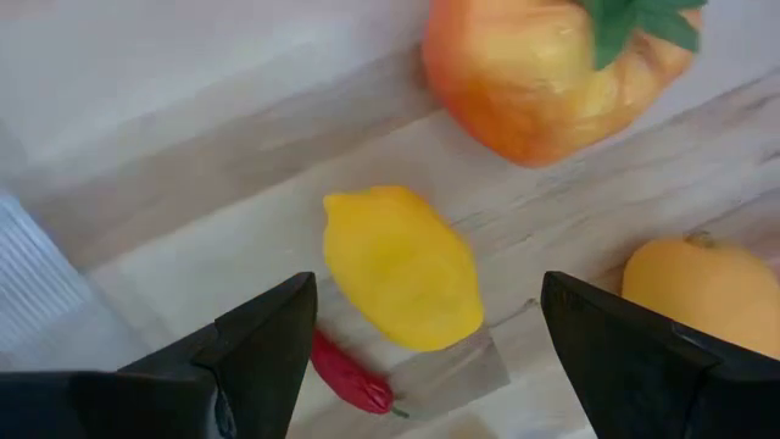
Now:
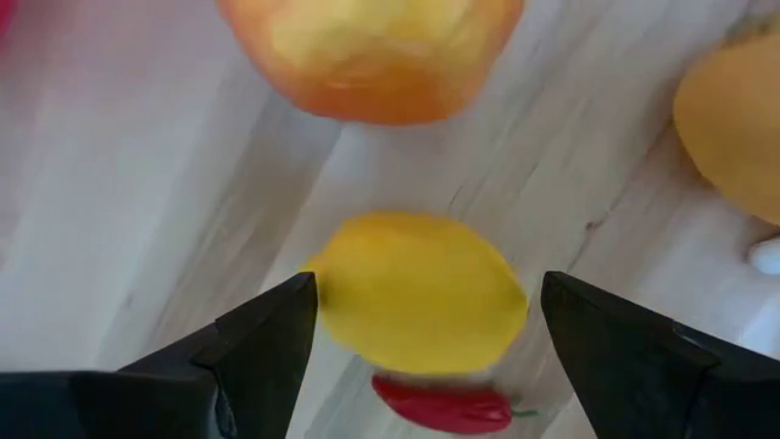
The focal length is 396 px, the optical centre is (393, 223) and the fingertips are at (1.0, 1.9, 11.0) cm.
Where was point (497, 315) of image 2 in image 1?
[459, 316]
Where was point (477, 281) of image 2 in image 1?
[459, 287]
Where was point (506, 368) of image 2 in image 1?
[408, 370]
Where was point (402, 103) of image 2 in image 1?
[511, 136]
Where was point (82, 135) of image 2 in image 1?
out of view
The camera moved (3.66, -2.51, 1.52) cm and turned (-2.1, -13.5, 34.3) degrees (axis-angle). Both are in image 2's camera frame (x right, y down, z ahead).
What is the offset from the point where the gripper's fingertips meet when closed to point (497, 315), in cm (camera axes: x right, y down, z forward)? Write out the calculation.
In image 1: (459, 316)
Lens distortion: small
Corrected for the turn = (459, 316) rotated by (2.1, 13.5, -34.3) degrees = (596, 223)
Disparity in x = 596 − 497 = 99 px
Pixels from centre = 596 − 393 = 203 px
Depth = (focal length × move right − pixels from centre × move ahead) / disparity = (396 × 3.66 − 203 × 1.52) / 99 = (1449.36 − 308.56) / 99 = 1140.8 / 99 = 11.5 cm
Right of the camera = (x − centre x) × depth / focal length = (497 − 393) × 11.5 / 396 = 3.0 cm
Down from the camera = (y − centre y) × depth / focal length = (315 − 223) × 11.5 / 396 = 2.7 cm
From the fingertips = (right, down, depth) − fingertips = (3.0, 2.7, 11.5) − (1.0, 1.9, 11.0) = (2.0, 0.8, 0.5) cm
Is that point where the fingertips would close? maybe
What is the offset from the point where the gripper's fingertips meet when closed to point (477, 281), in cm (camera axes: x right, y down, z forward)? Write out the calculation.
In image 1: (459, 287)
Lens distortion: small
Corrected for the turn = (459, 287) rotated by (2.1, 13.5, -34.3) degrees = (578, 197)
Disparity in x = 578 − 477 = 101 px
Pixels from centre = 578 − 393 = 185 px
Depth = (focal length × move right − pixels from centre × move ahead) / disparity = (396 × 3.66 − 185 × 1.52) / 101 = (1449.36 − 281.2) / 101 = 1168.16 / 101 = 11.6 cm
Right of the camera = (x − centre x) × depth / focal length = (477 − 393) × 11.6 / 396 = 2.5 cm
Down from the camera = (y − centre y) × depth / focal length = (281 − 223) × 11.6 / 396 = 1.7 cm
From the fingertips = (right, down, depth) − fingertips = (2.5, 1.7, 11.6) − (1.0, 1.9, 11.0) = (1.5, -0.2, 0.6) cm
Is that point where the fingertips would close? maybe
